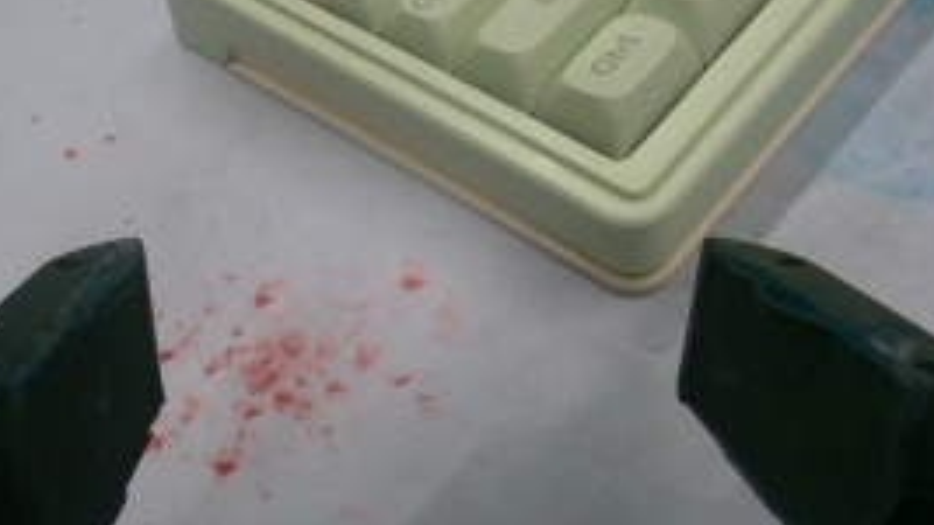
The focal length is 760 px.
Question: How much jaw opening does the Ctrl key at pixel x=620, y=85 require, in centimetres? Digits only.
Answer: 2.3

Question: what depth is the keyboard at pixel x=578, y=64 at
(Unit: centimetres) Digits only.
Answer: 12.4

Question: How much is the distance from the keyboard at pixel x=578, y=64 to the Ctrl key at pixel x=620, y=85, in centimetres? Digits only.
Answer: 0.9

